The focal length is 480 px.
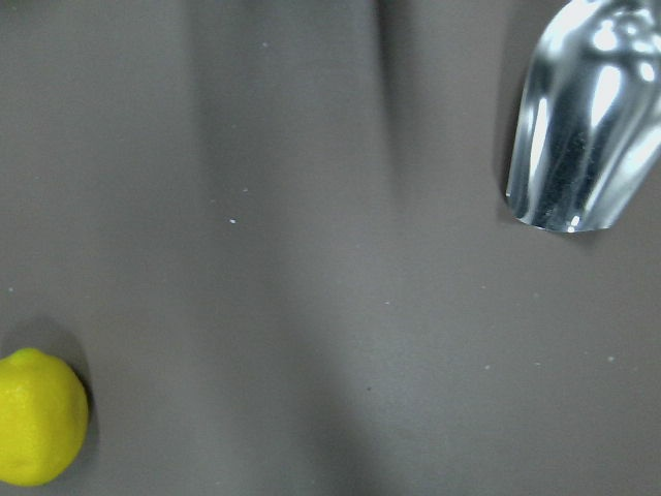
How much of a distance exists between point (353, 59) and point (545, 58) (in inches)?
4.61

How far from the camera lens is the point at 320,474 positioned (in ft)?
1.138

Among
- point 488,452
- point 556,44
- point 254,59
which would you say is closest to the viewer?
point 556,44

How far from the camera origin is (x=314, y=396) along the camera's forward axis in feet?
1.116

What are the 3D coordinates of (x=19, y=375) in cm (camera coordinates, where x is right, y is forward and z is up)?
(-19.6, 29.8, -8.1)

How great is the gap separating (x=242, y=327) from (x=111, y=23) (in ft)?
0.727

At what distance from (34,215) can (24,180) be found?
2.5cm

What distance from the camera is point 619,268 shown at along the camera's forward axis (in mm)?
324

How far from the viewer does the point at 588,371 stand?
33.2 cm

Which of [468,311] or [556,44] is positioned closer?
[556,44]

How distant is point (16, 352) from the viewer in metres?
0.316

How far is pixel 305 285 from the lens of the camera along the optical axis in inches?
13.05

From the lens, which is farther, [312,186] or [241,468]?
[241,468]

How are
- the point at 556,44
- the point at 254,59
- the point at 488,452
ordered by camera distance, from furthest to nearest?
1. the point at 488,452
2. the point at 254,59
3. the point at 556,44

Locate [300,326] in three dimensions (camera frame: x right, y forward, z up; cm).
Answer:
(-2.2, 33.5, -5.6)

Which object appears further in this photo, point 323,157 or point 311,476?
point 311,476

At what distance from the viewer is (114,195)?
0.330 m

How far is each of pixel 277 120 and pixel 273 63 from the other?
0.037 metres

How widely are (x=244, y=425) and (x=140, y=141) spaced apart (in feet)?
0.696

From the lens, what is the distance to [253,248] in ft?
1.081

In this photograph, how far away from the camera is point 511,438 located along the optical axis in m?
0.340

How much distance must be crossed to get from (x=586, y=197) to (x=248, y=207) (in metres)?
0.219

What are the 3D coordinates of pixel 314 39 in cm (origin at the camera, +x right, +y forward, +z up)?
(-1.1, 31.2, 13.5)
